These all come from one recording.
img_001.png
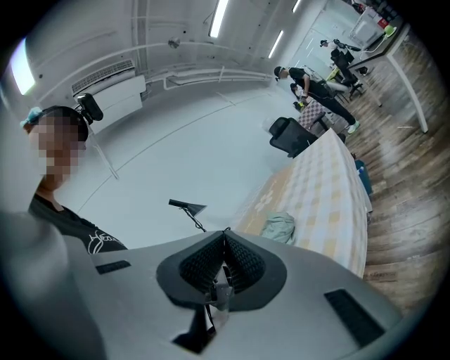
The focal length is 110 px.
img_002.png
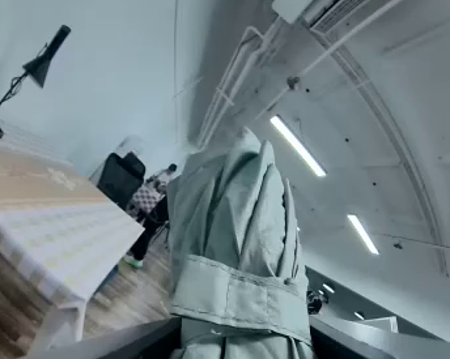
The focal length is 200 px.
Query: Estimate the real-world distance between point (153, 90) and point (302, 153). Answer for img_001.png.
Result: Roughly 2.67 m
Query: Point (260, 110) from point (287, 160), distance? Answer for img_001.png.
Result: Roughly 1.55 m
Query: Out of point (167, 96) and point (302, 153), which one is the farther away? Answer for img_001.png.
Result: Point (167, 96)
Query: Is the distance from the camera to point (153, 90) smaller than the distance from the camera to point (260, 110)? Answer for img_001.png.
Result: Yes
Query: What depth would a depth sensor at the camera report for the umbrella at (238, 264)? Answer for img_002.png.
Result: Roughly 0.09 m
